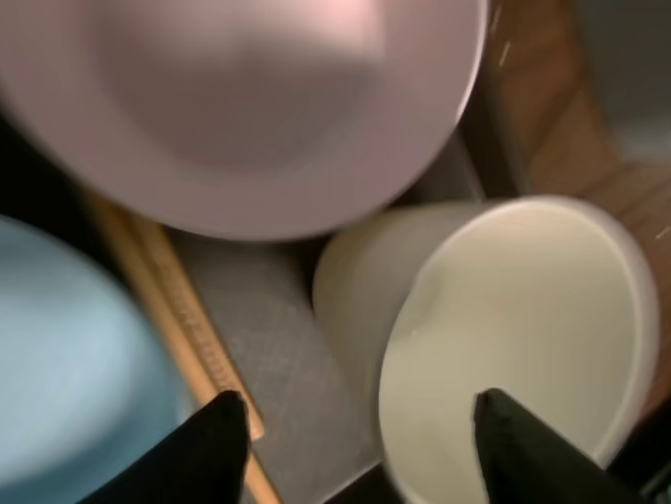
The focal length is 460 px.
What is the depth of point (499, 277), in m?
0.15
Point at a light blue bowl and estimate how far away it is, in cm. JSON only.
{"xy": [4, 352], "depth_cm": 13.8}
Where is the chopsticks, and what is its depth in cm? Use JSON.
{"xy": [174, 322], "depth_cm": 15.4}
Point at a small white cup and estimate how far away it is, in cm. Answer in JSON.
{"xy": [508, 336], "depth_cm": 14.7}
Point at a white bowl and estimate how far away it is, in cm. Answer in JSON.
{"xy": [229, 98], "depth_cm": 14.9}
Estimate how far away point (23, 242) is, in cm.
13.5
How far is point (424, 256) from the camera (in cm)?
9.3
